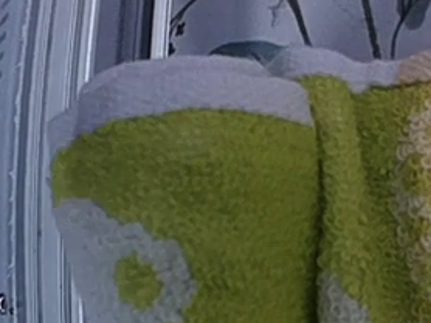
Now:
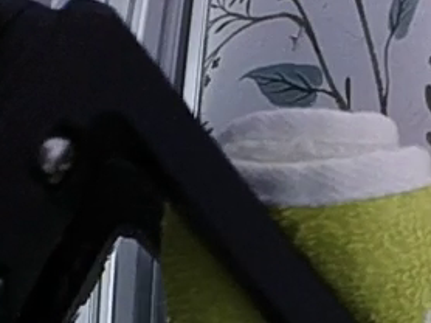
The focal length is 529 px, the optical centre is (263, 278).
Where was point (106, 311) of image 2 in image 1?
[76, 305]
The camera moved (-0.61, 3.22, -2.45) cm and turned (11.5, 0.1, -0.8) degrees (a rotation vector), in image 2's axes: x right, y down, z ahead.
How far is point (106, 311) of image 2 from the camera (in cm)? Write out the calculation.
In image 1: (76, 305)
Lens distortion: too large to triangulate
Estimated depth ≈ 20.1 cm
